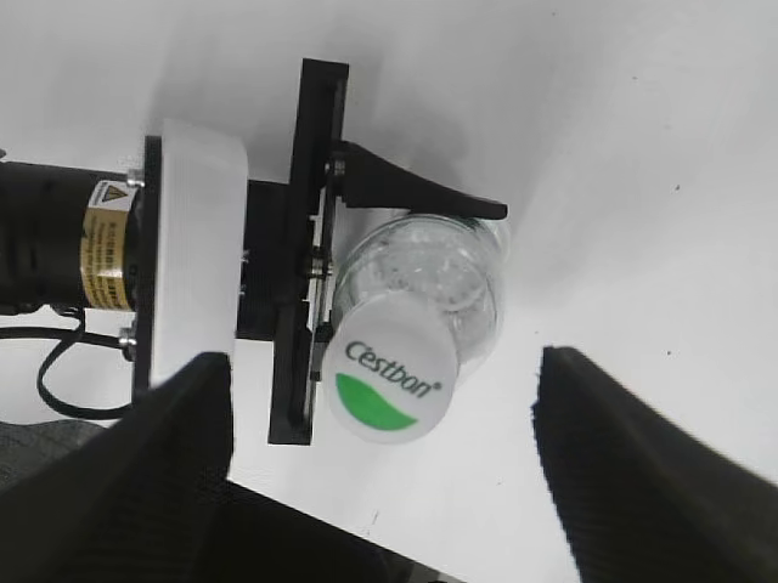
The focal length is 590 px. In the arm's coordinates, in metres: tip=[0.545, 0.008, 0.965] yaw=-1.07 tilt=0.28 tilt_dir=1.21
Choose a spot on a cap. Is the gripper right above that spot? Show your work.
Cap: pixel (387, 373)
Spot straight below the gripper: (396, 368)
Error right in the picture: about -0.002 m
Error up in the picture: about -0.001 m
Picture right, in the arm's axes = (cos(yaw), sin(yaw)) = (cos(-1.07), sin(-1.07)) = (0.480, -0.877)
Picture up, in the arm's axes = (-sin(yaw), cos(yaw)) = (0.877, 0.480)
Move = error right * picture right + error up * picture up = -0.002 * (0.480, -0.877) + (-0.001) * (0.877, 0.480) = (-0.002, 0.001) m
Target = tip + move = (0.545, 0.008) + (-0.002, 0.001) = (0.543, 0.009) m
Length of the move = sqrt((-0.002)^2 + 0.001^2) = 0.002 m
Lined up (within 0.02 m)? 0.002 < 0.02, so yes
